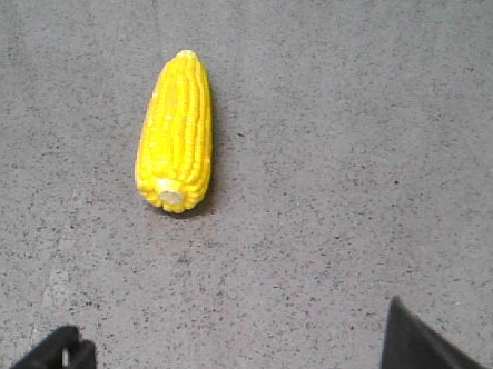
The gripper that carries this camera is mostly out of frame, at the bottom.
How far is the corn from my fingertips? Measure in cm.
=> 25.0 cm.
